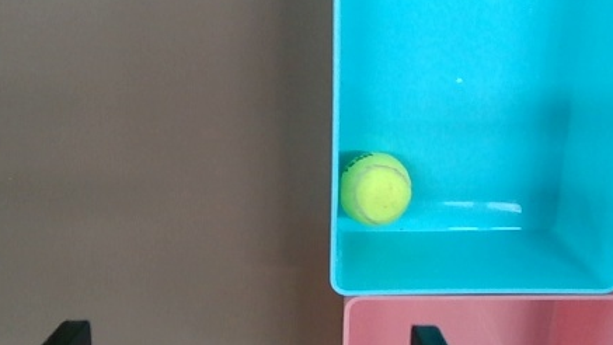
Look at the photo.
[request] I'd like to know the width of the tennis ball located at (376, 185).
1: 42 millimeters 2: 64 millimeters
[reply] 2: 64 millimeters
